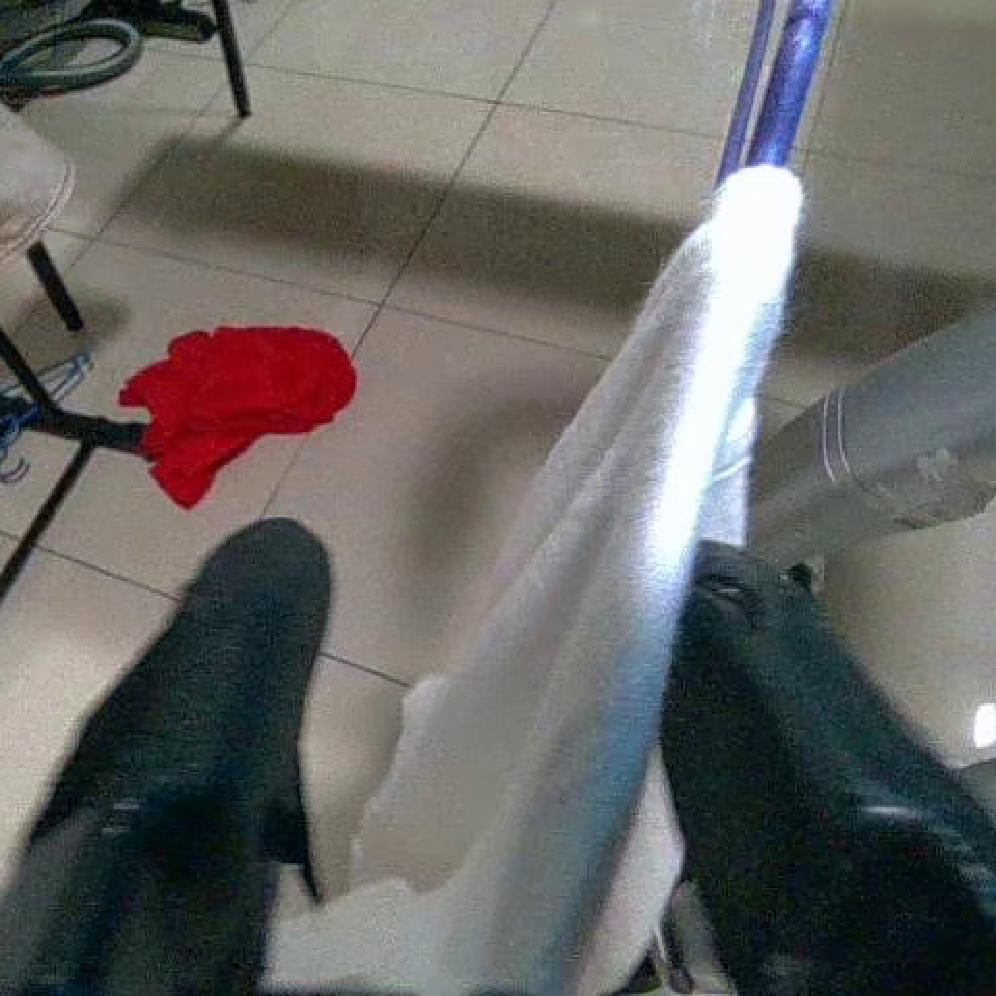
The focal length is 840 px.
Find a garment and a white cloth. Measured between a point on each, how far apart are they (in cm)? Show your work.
Garment: pixel (227, 384), depth ≈ 117.5 cm
White cloth: pixel (584, 621), depth ≈ 7.7 cm
Offset in the image plane ≈ 31.2 cm
Depth offset = 117.5 - 7.7 = 109.8 cm
Distance = √(offset in the image plane² + depth offset²) = √(31.2² + 109.8²) = 114.1 cm
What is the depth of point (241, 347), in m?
1.214
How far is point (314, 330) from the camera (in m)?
1.252
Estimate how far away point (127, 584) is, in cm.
107.1
